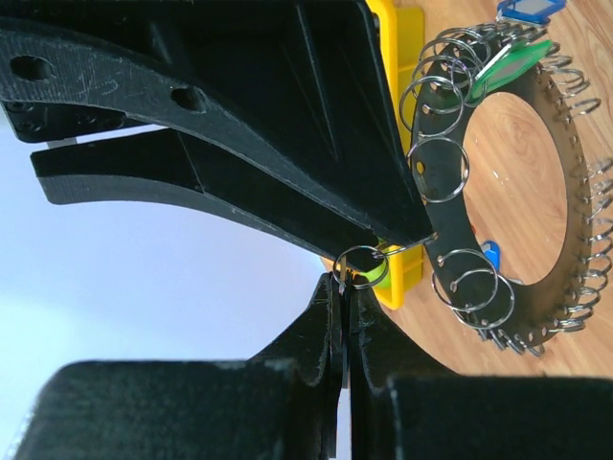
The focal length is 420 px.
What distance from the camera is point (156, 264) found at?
78.2 centimetres

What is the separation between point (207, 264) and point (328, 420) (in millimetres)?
779

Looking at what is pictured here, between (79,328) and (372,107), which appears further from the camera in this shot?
(79,328)

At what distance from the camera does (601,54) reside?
272mm

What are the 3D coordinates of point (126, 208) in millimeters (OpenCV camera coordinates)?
(-327, -39, 798)

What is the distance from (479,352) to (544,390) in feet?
1.808

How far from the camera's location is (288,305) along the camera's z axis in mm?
822

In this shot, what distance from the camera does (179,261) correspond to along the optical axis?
2.607 feet

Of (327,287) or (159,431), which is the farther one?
(327,287)

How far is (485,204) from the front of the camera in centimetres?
41.8

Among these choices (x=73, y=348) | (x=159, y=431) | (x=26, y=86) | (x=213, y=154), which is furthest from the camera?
(x=73, y=348)

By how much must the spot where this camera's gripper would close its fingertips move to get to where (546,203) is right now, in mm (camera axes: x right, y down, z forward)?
(204, -43, 207)

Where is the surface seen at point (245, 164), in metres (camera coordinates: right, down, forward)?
(-0.022, -0.024, 0.156)

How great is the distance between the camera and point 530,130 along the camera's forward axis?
34.3 centimetres

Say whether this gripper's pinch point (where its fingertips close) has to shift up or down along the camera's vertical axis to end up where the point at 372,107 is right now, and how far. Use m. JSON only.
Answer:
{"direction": "up", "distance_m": 0.059}

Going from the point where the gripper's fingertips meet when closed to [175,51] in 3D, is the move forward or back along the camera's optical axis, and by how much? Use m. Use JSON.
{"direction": "back", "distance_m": 0.041}

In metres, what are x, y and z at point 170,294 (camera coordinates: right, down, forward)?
(-0.243, 0.117, 0.773)

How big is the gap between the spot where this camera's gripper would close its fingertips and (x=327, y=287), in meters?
0.023

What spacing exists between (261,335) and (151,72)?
733 millimetres

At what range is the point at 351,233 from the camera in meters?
0.160

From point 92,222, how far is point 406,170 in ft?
2.503

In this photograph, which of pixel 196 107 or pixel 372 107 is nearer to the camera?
pixel 196 107

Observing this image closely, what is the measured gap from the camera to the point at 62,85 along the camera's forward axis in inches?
4.04

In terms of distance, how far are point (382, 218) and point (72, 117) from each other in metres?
0.099

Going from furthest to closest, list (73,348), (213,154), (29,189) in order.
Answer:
(29,189) → (73,348) → (213,154)

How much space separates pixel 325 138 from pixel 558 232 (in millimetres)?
322

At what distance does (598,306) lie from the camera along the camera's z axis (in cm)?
34.7
